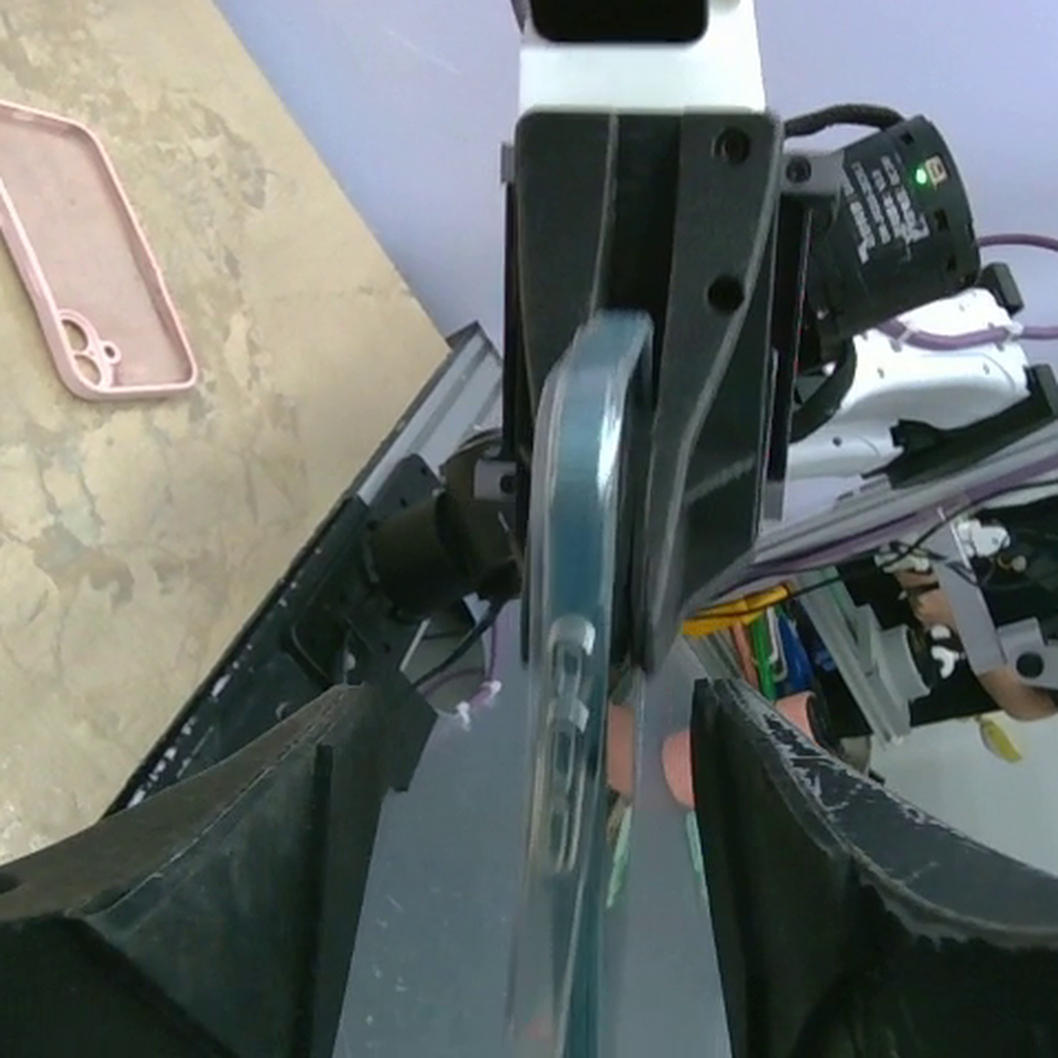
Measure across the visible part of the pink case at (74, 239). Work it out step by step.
True span ≈ 15.6 cm
Edges: (17, 105), (141, 397)
Span in the image = √((141 − 17)² + (397 − 105)²) = 317 px
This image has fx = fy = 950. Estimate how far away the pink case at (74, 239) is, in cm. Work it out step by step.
Distance from the camera = focal length × true span / span in the image = 950 × 15.6 / 317 = 46.8 cm
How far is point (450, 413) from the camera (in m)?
0.720
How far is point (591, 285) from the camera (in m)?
0.197
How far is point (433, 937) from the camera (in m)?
0.500
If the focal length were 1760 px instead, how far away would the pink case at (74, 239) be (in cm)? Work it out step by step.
Distance from the camera = focal length × true span / span in the image = 1760 × 15.6 / 317 = 86.6 cm
